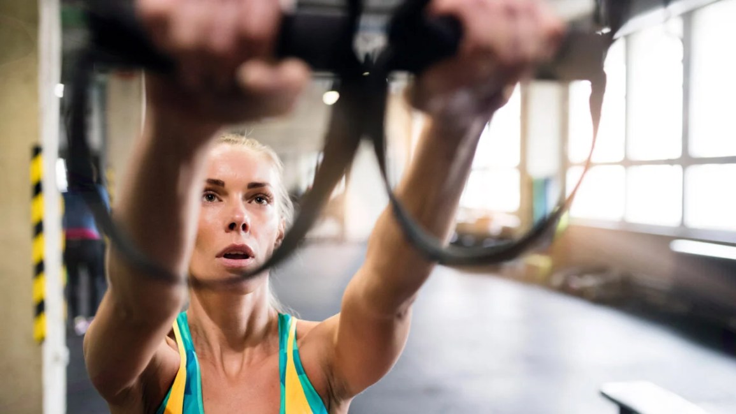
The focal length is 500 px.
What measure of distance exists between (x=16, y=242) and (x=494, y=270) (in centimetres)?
649

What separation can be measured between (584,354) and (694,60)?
3515 millimetres

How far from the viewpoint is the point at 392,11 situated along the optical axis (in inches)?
17.1

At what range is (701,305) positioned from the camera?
5.04m

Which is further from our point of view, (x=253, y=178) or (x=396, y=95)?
(x=253, y=178)

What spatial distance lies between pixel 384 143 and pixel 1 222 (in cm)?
238

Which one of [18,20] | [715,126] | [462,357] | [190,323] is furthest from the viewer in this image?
[715,126]

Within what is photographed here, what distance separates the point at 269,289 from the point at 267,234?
0.32 meters

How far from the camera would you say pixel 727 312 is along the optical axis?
4.75 meters

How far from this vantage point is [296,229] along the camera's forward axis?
1.53 feet

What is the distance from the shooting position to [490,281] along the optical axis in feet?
22.8

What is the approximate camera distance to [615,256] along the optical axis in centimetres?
643

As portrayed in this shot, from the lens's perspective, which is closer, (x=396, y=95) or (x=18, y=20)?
(x=396, y=95)

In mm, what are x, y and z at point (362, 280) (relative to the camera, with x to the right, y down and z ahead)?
(-9, 129, 890)

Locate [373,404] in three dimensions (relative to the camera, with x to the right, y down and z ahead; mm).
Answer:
(32, 1222, 3131)

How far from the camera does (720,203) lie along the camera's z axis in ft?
16.9

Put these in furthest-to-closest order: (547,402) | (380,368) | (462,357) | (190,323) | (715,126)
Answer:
(715,126) > (462,357) > (547,402) > (190,323) > (380,368)

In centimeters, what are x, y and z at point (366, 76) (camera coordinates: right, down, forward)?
(0, -12, 45)

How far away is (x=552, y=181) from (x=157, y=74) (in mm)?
7210

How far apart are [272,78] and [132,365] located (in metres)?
0.56

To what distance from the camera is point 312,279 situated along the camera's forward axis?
271 inches

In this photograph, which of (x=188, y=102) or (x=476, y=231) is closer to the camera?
(x=188, y=102)

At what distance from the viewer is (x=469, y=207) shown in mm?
8797
